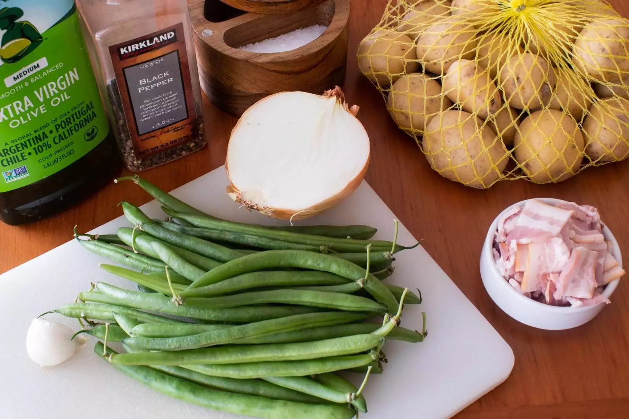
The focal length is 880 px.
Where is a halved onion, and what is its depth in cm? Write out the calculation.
Pixel: (297, 154)
Opposite edges: (228, 187), (363, 127)
Apparent size = √((363 - 228)² + (187 - 127)²) = 148 px
Physical size ≈ 8.7 cm
Depth = focal length × physical size / apparent size = 880 × 8.7 / 148 = 51.7 cm
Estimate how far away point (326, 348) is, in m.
0.45
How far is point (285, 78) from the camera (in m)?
0.55
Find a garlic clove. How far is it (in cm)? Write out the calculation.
Pixel: (50, 343)
Opposite edges: (26, 334), (74, 352)
Apparent size = √((74 - 26)² + (352 - 334)²) = 51 px
Physical size ≈ 2.8 cm
Depth = focal length × physical size / apparent size = 880 × 2.8 / 51 = 48.3 cm
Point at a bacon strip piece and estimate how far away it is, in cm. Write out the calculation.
Pixel: (543, 217)
Opposite edges: (520, 214), (568, 220)
Apparent size = √((568 - 520)² + (220 - 214)²) = 48 px
Physical size ≈ 2.7 cm
Depth = focal length × physical size / apparent size = 880 × 2.7 / 48 = 49.5 cm
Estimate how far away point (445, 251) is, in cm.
53.8
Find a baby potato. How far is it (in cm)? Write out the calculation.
Pixel: (464, 149)
Opposite edges: (427, 124), (501, 174)
Apparent size = √((501 - 427)² + (174 - 124)²) = 89 px
Physical size ≈ 5.4 cm
Depth = focal length × physical size / apparent size = 880 × 5.4 / 89 = 53.4 cm
